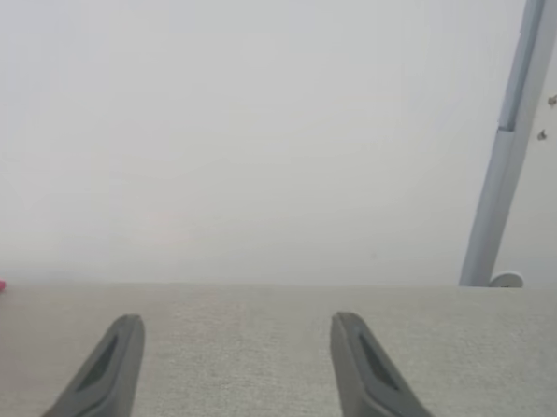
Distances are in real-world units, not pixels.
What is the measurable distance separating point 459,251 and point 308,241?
188 mm

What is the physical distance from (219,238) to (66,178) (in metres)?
0.194

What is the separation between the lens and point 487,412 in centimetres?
25.8

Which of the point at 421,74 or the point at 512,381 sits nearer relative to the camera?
the point at 512,381

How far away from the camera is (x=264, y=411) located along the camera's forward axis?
0.810ft

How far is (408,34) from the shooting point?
1.645 ft

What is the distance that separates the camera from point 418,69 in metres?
0.514

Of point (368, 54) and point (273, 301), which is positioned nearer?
point (273, 301)

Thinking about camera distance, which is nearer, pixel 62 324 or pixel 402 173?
pixel 62 324

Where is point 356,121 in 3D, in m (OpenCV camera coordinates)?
(0.084, -0.094, 0.526)

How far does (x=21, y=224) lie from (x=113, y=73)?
0.723 feet

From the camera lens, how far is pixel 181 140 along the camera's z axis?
1.694 feet

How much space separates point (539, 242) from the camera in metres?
0.607

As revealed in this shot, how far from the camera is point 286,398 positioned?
0.840 feet

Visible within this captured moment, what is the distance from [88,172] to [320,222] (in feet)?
0.921

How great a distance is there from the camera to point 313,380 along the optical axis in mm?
272

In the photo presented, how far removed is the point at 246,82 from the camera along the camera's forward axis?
50.1 cm

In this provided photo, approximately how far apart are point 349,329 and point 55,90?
491 millimetres

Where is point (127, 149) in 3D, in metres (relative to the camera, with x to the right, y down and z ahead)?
(-0.172, -0.067, 0.515)

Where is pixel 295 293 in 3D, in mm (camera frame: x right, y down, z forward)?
(13, 68, 367)

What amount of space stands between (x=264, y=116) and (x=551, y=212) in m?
0.371
